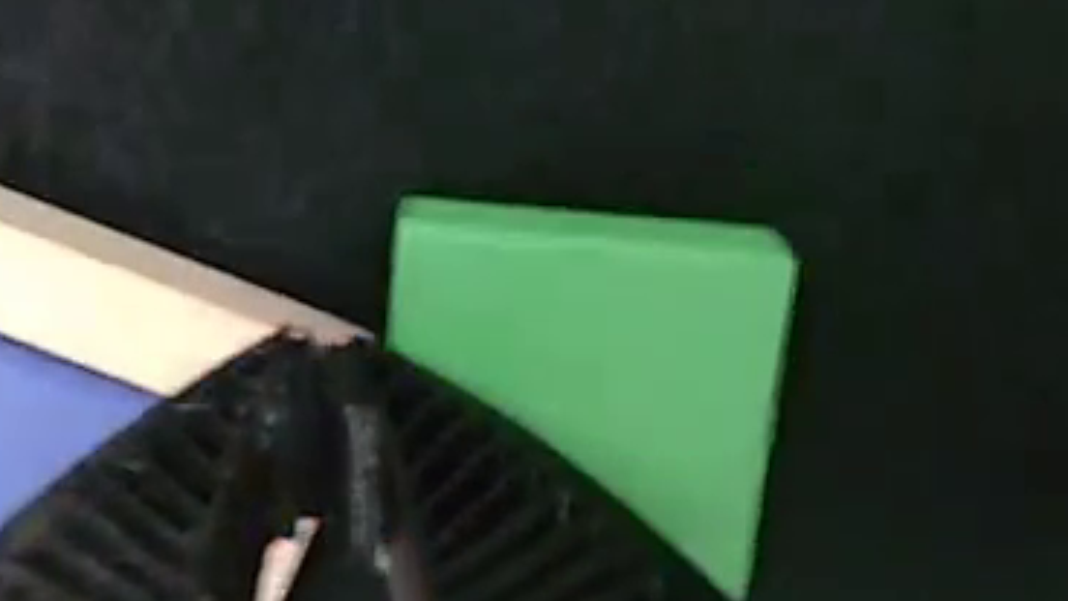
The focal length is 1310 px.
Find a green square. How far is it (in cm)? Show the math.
Pixel: (625, 335)
Edges: (423, 365), (773, 416)
Size in pixels = √((773 − 423)² + (416 − 365)²) = 354 px
Physical size ≈ 3.1 cm
Depth = focal length × physical size ÷ size in pixels = 1310 × 3.1 ÷ 354 = 11.5 cm
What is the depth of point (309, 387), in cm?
12.1
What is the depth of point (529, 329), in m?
0.117
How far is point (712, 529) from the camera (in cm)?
12.0
